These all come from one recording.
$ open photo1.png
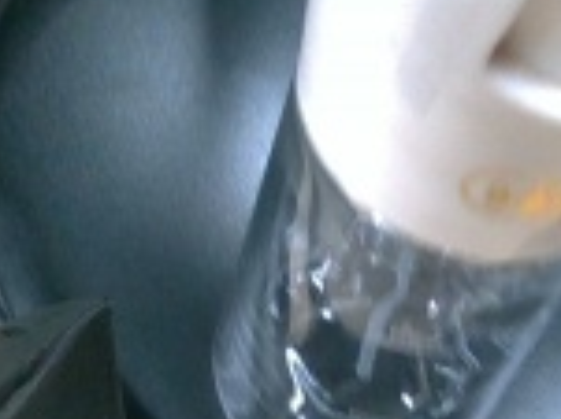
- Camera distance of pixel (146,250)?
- About 0.199 metres.
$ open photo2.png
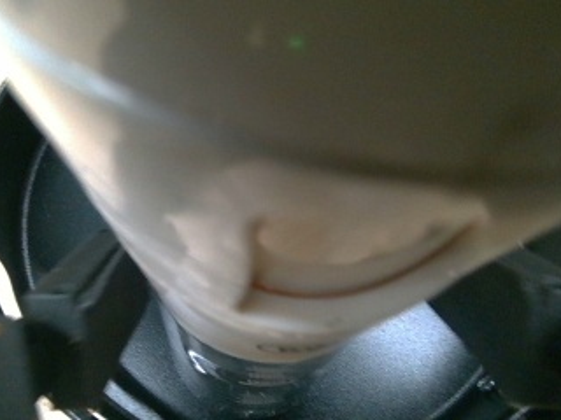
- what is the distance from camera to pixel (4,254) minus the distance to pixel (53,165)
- About -0.034 metres.
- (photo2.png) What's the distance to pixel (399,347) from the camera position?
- About 0.166 metres.
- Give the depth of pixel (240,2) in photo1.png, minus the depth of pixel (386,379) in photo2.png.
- 0.078 metres.
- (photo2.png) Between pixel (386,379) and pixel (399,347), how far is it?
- About 0.014 metres.
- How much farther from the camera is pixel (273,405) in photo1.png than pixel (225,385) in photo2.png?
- 0.031 metres.
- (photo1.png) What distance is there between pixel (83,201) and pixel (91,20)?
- About 0.055 metres.
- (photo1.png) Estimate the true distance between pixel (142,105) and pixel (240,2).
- About 0.045 metres.
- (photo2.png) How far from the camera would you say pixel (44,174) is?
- About 0.181 metres.
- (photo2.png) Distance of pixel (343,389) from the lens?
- About 0.156 metres.
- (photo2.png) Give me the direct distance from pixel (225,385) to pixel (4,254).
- About 0.107 metres.
